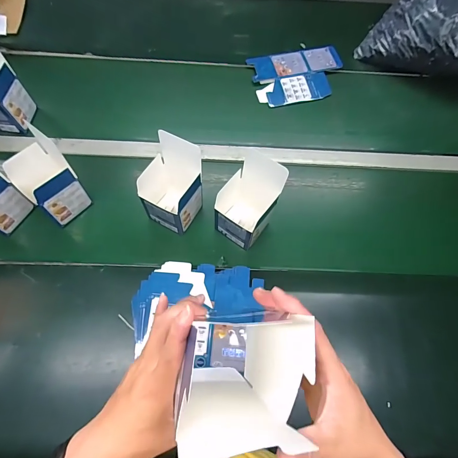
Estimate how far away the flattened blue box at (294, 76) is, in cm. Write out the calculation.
Edge pixels: (252, 80), (342, 65)
Actual size ≈ 23.2 cm
Size in pixels = √((342 - 252)² + (80 - 65)²) = 91 px
Focal length ≈ 310 px
Distance = focal length · actual size / size in pixels = 310 · 23.2 / 91 = 79.0 cm
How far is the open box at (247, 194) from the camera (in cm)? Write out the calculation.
Edge pixels: (274, 161), (224, 235)
Actual size ≈ 16.6 cm
Size in pixels = √((274 - 224)² + (235 - 161)²) = 89 px
Distance = focal length · actual size / size in pixels = 310 · 16.6 / 89 = 57.8 cm
